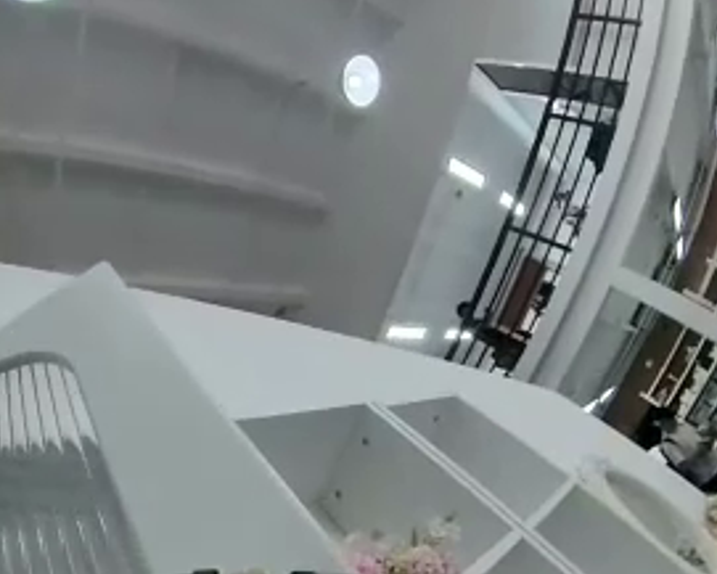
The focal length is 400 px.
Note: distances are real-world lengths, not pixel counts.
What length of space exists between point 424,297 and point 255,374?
521.2 centimetres

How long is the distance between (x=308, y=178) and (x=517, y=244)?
254.5 cm

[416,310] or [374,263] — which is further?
[416,310]

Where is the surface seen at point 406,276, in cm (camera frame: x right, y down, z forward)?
(66.1, -15.2, 578.7)

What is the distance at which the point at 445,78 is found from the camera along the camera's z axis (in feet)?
16.687

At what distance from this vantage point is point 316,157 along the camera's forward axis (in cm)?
507.5

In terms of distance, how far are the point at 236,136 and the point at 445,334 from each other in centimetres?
444.5

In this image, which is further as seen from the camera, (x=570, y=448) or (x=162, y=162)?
(x=162, y=162)

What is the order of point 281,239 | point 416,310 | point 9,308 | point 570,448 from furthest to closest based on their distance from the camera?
point 416,310
point 281,239
point 570,448
point 9,308

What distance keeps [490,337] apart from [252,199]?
3.120m

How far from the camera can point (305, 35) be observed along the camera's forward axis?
4472 mm

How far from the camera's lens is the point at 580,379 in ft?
13.997

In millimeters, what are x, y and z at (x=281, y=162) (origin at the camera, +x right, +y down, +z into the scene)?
(-863, -1505, 4796)

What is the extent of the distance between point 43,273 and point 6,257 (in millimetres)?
2787

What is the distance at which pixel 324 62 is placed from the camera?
15.513 feet

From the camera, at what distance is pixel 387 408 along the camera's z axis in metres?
0.662

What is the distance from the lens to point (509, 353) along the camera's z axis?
439.7 centimetres

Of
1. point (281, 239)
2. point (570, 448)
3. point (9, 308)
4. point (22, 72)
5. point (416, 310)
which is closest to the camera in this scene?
point (9, 308)

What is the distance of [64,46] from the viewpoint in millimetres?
2954

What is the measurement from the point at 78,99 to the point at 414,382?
3.914 metres

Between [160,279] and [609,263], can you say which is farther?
[160,279]

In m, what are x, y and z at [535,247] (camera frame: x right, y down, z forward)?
(1.939, -0.474, 4.527)

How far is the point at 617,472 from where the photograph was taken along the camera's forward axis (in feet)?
4.430
